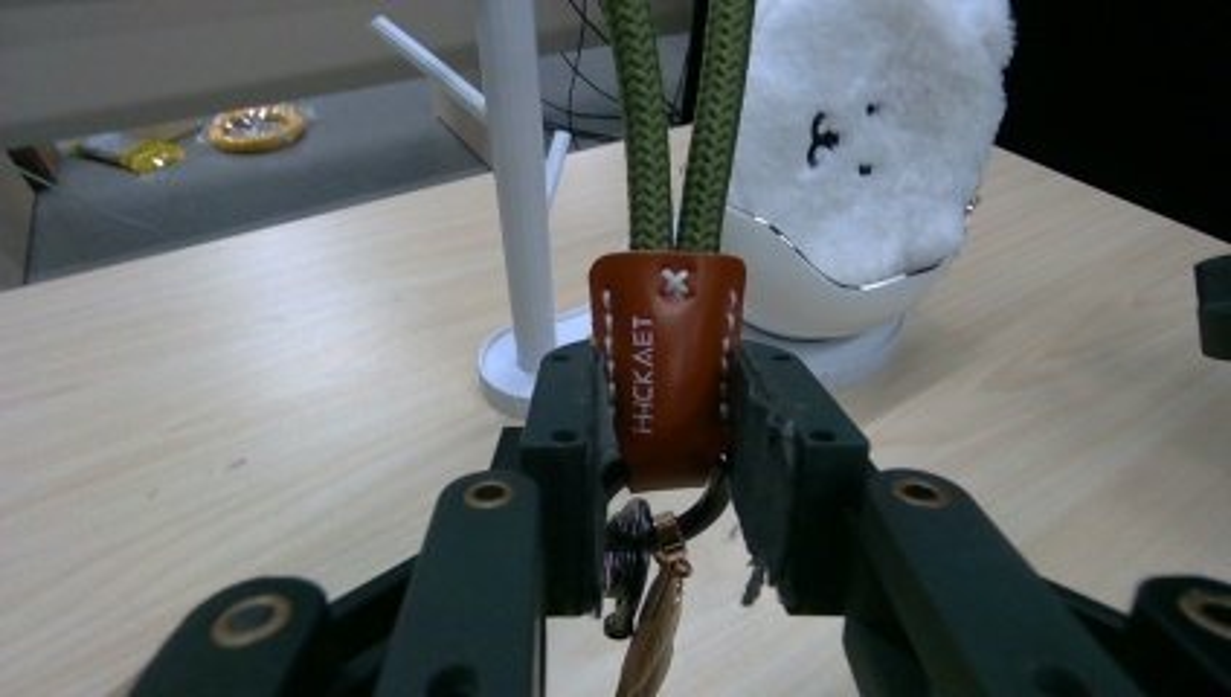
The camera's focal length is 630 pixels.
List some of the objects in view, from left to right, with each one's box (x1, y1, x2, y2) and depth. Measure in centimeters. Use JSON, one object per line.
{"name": "yellow plastic package", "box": [78, 134, 186, 174], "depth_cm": 180.7}
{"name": "yellow tape roll", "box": [209, 105, 305, 154], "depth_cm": 197.2}
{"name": "white plastic stand", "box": [372, 0, 589, 418], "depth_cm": 20.8}
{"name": "white round base", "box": [479, 308, 592, 418], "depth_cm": 29.9}
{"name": "white plush toy", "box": [729, 0, 1013, 290], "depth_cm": 28.4}
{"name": "white round base", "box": [743, 317, 906, 389], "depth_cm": 32.0}

